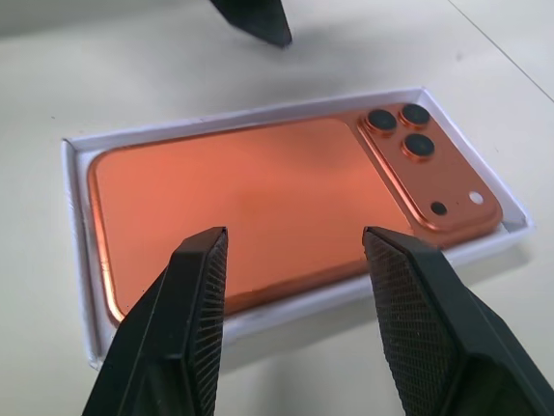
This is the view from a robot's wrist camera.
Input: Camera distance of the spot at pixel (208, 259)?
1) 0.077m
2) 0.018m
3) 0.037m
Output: 1) 0.077m
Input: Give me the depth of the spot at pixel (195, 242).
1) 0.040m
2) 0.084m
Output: 2) 0.084m
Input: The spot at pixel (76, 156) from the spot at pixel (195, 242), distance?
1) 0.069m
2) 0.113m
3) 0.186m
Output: 2) 0.113m
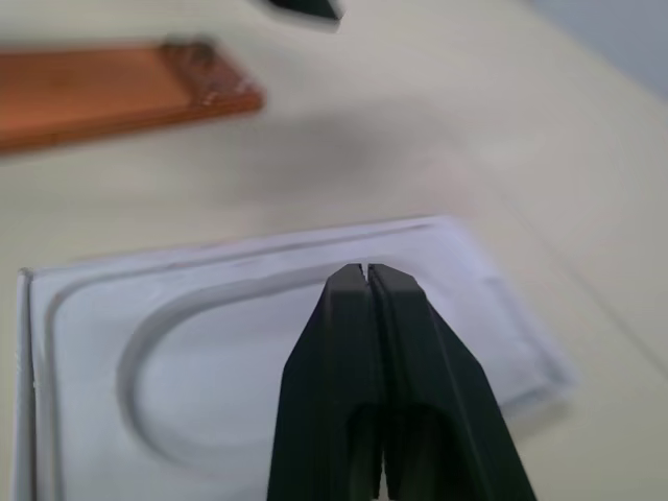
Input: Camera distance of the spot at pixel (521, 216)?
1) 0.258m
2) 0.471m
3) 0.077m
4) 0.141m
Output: 1) 0.258m
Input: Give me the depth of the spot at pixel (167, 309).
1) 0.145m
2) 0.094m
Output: 1) 0.145m
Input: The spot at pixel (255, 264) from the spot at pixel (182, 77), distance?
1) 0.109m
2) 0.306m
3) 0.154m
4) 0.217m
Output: 3) 0.154m
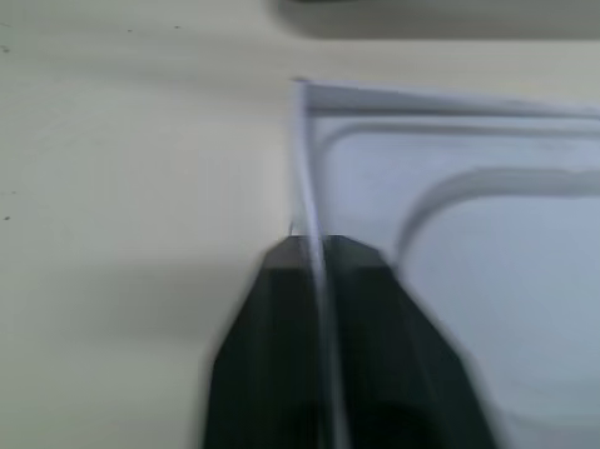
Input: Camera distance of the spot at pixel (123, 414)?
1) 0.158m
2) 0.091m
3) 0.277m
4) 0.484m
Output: 2) 0.091m
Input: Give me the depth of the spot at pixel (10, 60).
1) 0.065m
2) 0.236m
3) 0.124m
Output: 3) 0.124m
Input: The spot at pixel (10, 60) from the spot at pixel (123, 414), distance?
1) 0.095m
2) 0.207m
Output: 1) 0.095m
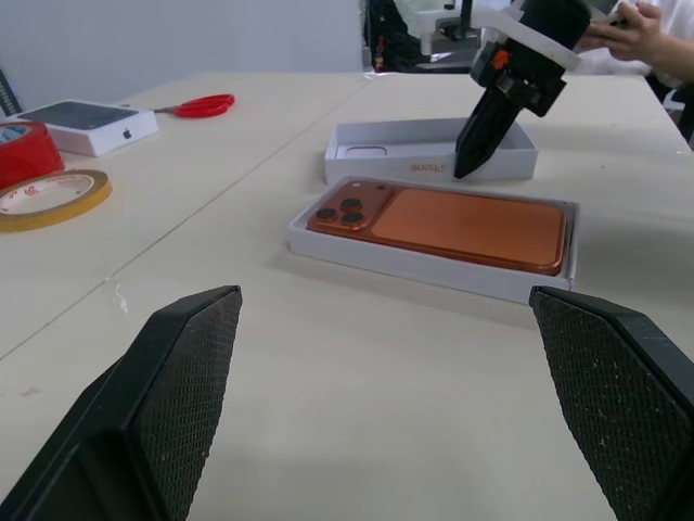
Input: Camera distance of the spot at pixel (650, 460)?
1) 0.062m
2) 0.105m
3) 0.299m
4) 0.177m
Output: 1) 0.062m
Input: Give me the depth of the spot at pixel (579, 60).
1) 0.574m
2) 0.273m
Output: 2) 0.273m
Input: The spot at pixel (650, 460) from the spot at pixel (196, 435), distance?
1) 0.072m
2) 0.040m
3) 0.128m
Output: 1) 0.072m
